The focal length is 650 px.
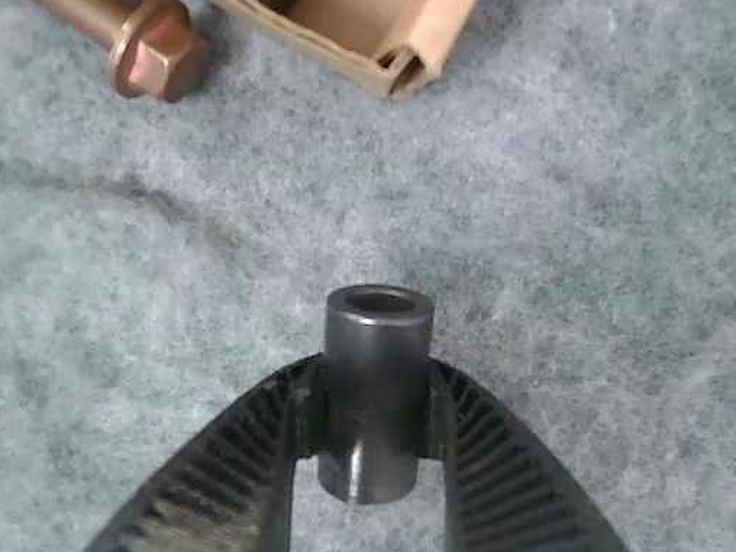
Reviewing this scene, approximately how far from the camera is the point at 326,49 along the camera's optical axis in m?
0.111

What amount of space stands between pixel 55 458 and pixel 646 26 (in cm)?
15.2

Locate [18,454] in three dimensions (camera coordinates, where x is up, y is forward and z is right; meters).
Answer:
(-0.036, 0.139, -0.071)

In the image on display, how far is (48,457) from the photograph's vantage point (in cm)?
13.9

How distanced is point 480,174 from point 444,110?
0.050 feet

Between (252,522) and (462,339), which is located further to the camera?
(462,339)

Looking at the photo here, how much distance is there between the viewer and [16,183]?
13.6 cm

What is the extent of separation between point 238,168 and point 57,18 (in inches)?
1.82

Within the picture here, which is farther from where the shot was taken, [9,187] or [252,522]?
[9,187]

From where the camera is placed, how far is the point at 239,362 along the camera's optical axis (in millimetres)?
138

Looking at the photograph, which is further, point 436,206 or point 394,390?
point 436,206

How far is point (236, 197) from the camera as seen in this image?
137mm

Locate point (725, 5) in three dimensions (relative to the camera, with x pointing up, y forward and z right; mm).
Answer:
(58, 134, 76)

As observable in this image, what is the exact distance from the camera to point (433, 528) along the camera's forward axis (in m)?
0.140

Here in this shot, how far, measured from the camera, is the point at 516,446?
102 mm

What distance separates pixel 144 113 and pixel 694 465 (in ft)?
0.455

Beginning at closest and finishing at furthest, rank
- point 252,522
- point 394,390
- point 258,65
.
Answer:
1. point 252,522
2. point 394,390
3. point 258,65

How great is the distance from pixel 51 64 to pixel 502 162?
0.305ft

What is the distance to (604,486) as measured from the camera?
0.140 metres

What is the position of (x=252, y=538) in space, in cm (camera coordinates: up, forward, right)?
(-3.3, 8.4, -1.4)

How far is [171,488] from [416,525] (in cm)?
6.6

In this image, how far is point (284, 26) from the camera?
0.371ft

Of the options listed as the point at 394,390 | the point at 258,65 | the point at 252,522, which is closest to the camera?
the point at 252,522
